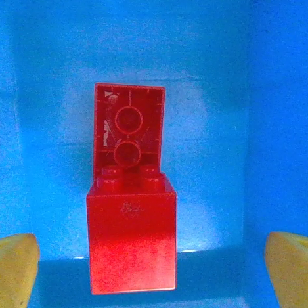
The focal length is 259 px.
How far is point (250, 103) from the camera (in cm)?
14.6
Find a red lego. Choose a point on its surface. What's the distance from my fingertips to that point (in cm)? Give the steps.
Where the fingertips would meet: at (151, 247), depth ≈ 9.3 cm
Red lego: at (131, 235), depth ≈ 9.7 cm
Forward = object depth − fingertip depth = 9.7 − 9.3 = 0.4 cm
Right of the fingertips ≈ -0.8 cm
Down from the fingertips ≈ -0.3 cm
Straight-line distance = √(forward² + right² + down²) = √(0.4² + (-0.8)² + (-0.3)²) = 0.9 cm
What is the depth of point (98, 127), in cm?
11.8
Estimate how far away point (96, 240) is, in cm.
9.6
